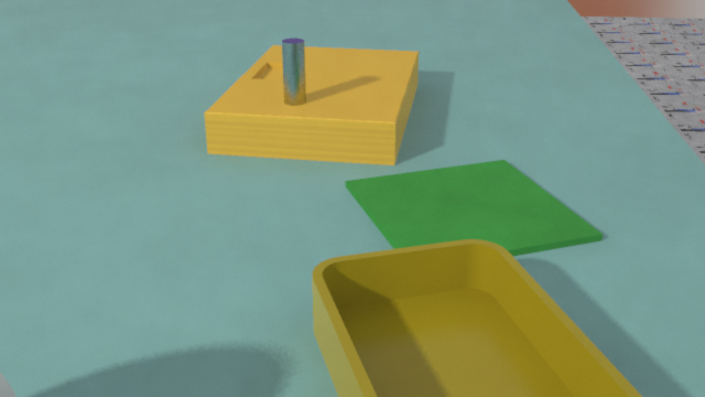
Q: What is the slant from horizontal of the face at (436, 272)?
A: Approx. 90°
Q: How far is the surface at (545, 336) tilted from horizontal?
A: Approx. 90°
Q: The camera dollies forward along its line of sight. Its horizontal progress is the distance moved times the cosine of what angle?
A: Approx. 25°
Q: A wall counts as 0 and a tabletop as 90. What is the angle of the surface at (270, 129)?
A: Approx. 0°
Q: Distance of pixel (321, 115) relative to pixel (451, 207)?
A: Approx. 0.08 m
